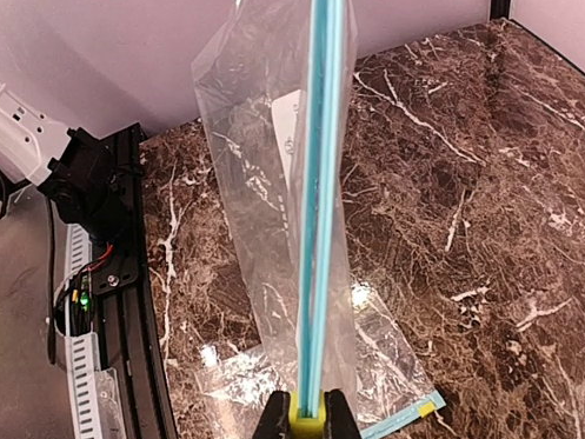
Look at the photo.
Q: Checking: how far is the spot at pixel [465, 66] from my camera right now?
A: 558 millimetres
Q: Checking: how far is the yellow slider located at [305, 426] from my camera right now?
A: 80 millimetres
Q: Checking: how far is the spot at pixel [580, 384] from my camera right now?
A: 287 millimetres
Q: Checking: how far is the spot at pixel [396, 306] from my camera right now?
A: 378 millimetres
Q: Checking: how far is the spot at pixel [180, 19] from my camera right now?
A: 529 millimetres
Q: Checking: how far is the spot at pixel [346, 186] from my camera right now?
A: 474 millimetres
